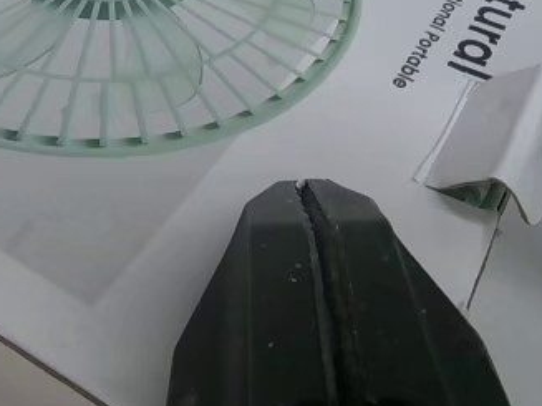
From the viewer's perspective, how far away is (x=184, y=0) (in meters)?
0.14

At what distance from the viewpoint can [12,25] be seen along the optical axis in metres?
0.13

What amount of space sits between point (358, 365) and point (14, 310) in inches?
2.26

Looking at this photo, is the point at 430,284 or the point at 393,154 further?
the point at 393,154

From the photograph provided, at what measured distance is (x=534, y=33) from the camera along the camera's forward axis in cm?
14.5

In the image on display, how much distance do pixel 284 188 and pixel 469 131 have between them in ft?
0.14

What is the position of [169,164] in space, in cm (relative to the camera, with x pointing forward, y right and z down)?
(11.2, -1.7, -0.7)

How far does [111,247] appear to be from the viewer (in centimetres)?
10.2

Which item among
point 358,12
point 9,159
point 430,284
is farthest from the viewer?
point 358,12

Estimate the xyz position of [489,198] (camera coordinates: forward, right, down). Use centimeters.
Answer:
(11.6, 3.9, -0.1)

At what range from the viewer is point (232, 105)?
0.397 feet

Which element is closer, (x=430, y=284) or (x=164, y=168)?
(x=430, y=284)

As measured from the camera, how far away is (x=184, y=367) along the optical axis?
68mm

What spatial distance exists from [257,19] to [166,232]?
0.181 ft

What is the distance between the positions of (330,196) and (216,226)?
0.02 m

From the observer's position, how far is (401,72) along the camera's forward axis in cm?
13.2

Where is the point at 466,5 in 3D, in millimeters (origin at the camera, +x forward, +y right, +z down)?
(147, 45, -45)

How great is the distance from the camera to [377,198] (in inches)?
4.47

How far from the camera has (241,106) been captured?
121 mm

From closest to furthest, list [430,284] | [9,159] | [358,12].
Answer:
[430,284]
[9,159]
[358,12]

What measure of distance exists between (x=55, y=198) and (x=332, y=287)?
5.5cm

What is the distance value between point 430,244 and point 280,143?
0.03 meters
